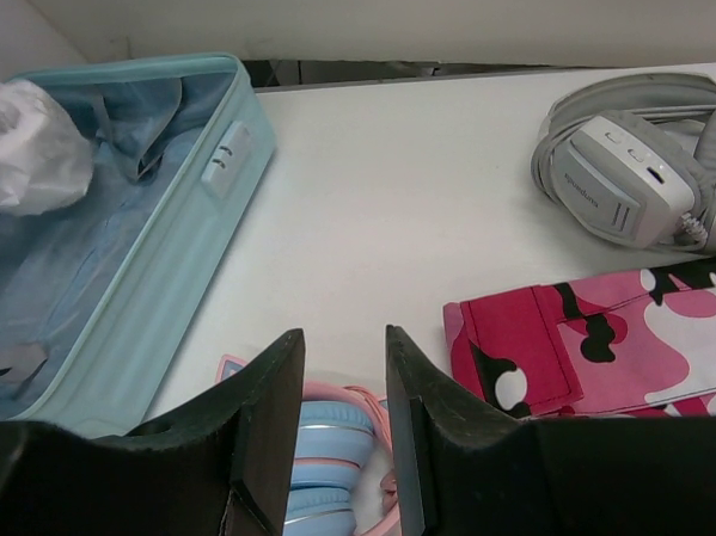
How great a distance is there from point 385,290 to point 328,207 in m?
0.132

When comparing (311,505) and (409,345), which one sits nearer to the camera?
(409,345)

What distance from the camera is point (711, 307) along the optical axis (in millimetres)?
309

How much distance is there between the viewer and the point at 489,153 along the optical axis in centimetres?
49.8

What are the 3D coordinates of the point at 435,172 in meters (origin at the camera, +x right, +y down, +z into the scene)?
(0.083, -0.102, 0.505)

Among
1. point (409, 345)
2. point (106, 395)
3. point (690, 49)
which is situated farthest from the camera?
point (690, 49)

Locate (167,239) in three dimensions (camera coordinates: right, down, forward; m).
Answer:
(-0.170, -0.026, 0.423)

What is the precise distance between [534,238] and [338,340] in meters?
0.200

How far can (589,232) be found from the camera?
1.359 ft

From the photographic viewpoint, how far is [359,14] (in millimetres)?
611

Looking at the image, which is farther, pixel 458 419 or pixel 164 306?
pixel 164 306

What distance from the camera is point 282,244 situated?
0.510m

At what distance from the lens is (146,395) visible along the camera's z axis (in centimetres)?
42.6

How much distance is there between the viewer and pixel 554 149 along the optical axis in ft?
1.259

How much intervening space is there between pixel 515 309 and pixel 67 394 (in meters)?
0.339

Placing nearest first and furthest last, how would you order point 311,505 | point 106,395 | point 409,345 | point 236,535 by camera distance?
point 236,535 → point 409,345 → point 311,505 → point 106,395

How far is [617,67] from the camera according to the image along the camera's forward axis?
1.795 ft

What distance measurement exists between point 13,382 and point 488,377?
0.461 m

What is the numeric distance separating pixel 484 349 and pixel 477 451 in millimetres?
313

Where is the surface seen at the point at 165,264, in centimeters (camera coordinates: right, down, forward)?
(-17.3, -0.3, 42.5)

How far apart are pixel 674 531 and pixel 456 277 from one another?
40.5 cm

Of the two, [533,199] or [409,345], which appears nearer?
[409,345]

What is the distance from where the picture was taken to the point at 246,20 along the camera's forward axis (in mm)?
674
